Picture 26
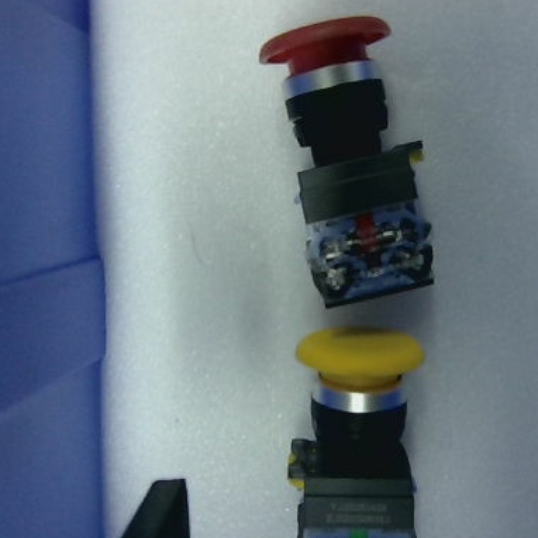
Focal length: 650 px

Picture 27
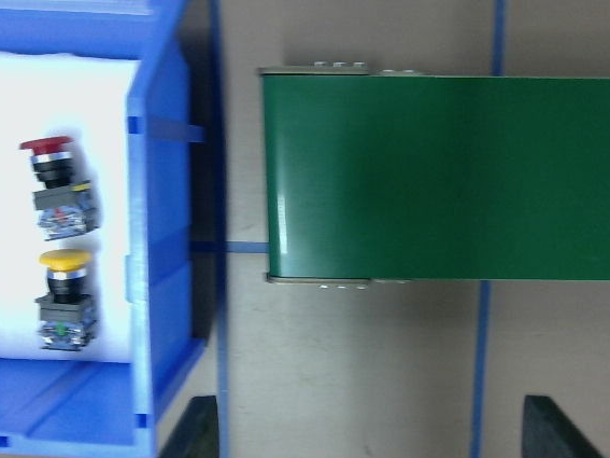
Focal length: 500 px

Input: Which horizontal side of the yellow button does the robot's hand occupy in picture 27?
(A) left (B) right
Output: (B)
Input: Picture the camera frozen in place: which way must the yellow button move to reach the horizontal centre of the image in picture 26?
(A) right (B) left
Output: (B)
